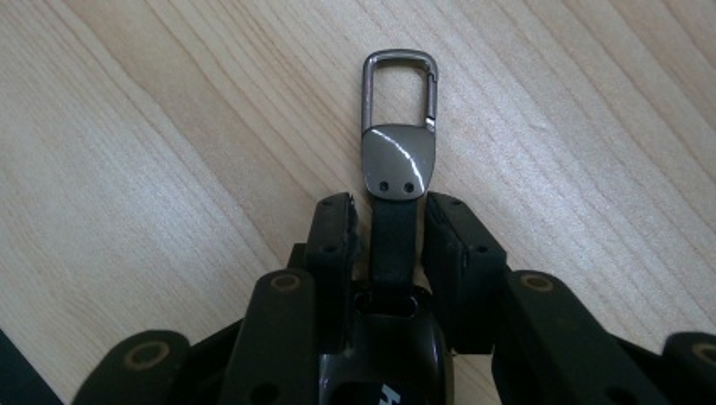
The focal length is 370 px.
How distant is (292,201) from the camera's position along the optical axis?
11.2cm

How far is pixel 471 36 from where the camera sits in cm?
10.6

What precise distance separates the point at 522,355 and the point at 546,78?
80mm

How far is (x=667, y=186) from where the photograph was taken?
10.6 cm

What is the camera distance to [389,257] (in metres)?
0.09

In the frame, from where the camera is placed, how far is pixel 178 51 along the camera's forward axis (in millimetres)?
112

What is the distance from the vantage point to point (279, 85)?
110 mm

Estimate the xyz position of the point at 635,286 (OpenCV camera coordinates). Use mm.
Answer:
(82, 25, 108)

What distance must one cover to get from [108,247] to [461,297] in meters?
0.11

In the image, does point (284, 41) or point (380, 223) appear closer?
point (380, 223)

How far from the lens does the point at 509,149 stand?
108 mm

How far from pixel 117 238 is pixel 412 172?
96 mm

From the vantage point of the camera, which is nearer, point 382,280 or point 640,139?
point 382,280

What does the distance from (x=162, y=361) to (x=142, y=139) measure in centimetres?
8.3

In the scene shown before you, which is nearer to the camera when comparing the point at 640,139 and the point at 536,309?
the point at 536,309

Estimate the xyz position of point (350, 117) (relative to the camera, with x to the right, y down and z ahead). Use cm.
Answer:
(-0.2, -2.5, 11.0)

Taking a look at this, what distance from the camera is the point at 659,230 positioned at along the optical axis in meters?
0.11
